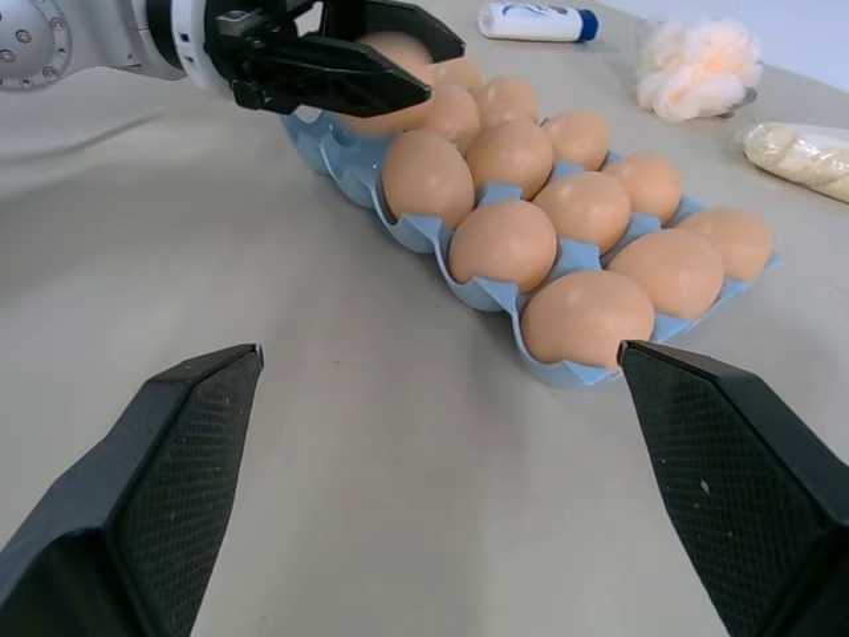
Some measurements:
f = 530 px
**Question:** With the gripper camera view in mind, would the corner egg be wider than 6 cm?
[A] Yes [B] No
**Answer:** B

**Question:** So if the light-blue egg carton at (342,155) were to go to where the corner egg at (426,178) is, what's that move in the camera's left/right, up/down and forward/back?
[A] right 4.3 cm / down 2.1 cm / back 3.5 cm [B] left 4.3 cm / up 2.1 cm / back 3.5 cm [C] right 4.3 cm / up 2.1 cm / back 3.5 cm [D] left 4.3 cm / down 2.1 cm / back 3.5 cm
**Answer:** A

